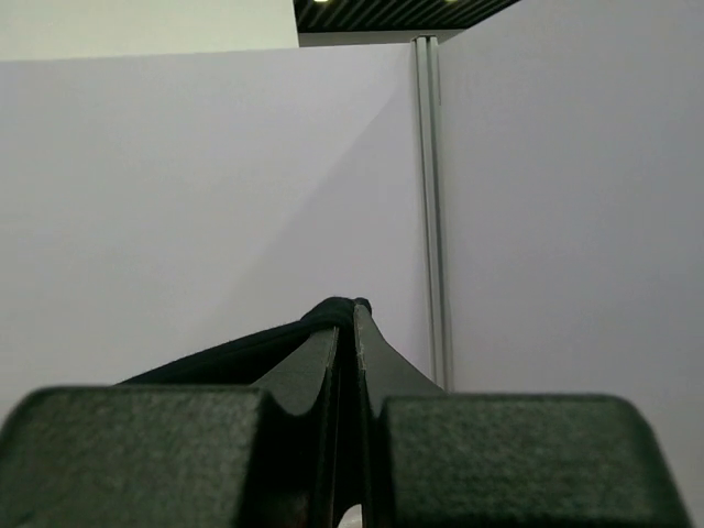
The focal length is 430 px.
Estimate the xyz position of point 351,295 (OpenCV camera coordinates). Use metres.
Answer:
(-0.004, 0.054, 0.729)

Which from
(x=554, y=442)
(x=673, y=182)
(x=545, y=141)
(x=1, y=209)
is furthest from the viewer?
(x=1, y=209)

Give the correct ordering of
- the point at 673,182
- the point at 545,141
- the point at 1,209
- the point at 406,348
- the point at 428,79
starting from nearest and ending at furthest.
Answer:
1. the point at 673,182
2. the point at 545,141
3. the point at 1,209
4. the point at 428,79
5. the point at 406,348

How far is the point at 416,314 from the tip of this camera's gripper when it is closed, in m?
0.638

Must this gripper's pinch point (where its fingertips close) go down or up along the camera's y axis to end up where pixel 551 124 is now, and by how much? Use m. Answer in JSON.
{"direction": "up", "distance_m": 0.171}

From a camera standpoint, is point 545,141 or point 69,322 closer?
point 545,141

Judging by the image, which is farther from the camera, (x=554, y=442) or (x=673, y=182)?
(x=673, y=182)

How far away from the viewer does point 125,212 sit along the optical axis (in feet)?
1.979

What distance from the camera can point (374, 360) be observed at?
97 mm

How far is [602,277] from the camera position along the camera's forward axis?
43.5cm

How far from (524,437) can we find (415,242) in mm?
720

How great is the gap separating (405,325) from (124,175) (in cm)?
50.3

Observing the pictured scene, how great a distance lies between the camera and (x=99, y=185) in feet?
1.923

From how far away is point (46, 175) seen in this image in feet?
1.854

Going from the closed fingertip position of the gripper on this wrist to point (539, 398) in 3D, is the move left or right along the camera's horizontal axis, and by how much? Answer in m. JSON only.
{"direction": "right", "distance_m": 0.018}

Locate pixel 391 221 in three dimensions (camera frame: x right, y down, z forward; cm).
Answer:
(6.2, -7.0, 72.3)

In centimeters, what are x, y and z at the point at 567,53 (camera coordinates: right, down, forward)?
(21.8, -21.5, 43.5)

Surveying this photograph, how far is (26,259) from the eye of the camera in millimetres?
578

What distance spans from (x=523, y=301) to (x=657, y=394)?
0.192 meters

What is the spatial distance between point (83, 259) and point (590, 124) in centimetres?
65.1

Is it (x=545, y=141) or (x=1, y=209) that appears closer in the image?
(x=545, y=141)

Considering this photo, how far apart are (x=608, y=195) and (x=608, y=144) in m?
0.048

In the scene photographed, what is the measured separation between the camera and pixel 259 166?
643mm

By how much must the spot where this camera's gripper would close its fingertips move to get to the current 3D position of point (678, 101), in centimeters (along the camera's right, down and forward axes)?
(26.0, -14.6, 18.9)

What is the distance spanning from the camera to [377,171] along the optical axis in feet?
2.290

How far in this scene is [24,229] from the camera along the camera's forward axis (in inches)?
22.45

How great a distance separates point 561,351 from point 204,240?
1.668 ft
